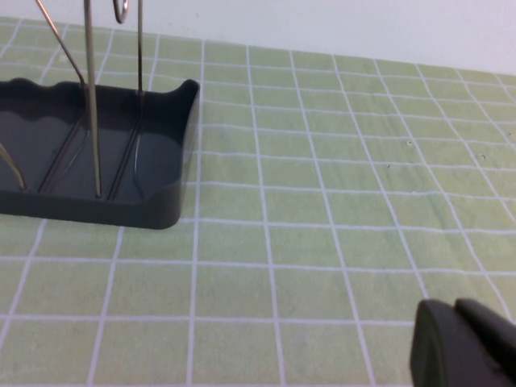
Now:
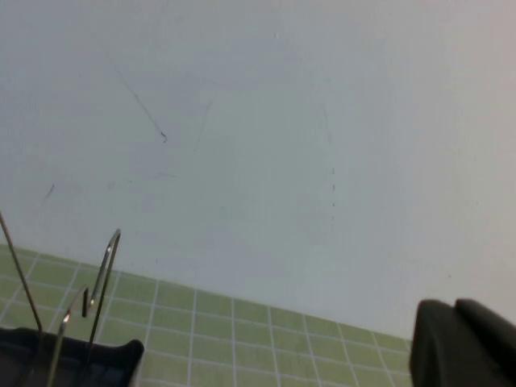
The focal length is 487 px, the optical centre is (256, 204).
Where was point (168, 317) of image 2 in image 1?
[221, 71]
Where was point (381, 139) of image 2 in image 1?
out of view
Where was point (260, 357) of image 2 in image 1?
[329, 100]
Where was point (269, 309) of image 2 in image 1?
[334, 57]
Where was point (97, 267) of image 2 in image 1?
[133, 33]
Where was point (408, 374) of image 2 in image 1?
[502, 103]
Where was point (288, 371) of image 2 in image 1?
[363, 110]
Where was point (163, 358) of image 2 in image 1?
[223, 107]
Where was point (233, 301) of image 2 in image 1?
[291, 52]
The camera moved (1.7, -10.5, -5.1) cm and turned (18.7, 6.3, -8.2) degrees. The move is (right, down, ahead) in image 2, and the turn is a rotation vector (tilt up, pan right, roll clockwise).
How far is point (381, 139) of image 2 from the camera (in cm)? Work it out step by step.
In image 1: out of view, so can't triangulate
Depth ≈ 55.8 cm
